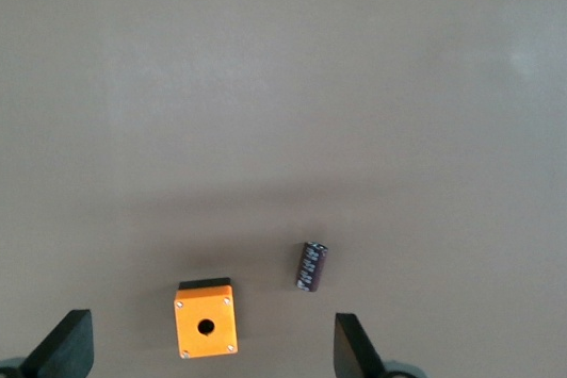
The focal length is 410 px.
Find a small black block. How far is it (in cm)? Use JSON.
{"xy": [313, 265], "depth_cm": 55.6}
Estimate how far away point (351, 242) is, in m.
0.578
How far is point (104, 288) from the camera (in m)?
0.564
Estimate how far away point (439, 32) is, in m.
0.550
